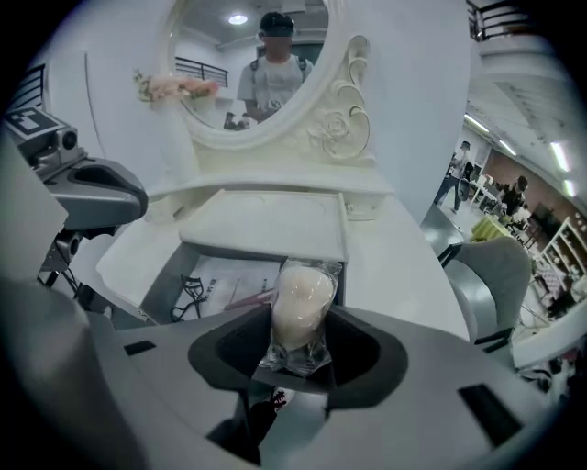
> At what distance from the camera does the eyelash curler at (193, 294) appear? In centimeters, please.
It's roughly 17.1 centimeters from the lens.
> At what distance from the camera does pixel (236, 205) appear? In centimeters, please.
It's roughly 22.9 centimeters from the lens.
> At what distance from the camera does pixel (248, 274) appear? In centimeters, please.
It's roughly 18.3 centimeters from the lens.
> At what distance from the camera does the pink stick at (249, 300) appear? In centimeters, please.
It's roughly 15.6 centimeters from the lens.
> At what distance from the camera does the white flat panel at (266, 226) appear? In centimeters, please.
It's roughly 18.7 centimeters from the lens.
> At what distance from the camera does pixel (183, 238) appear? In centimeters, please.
It's roughly 17.1 centimeters from the lens.
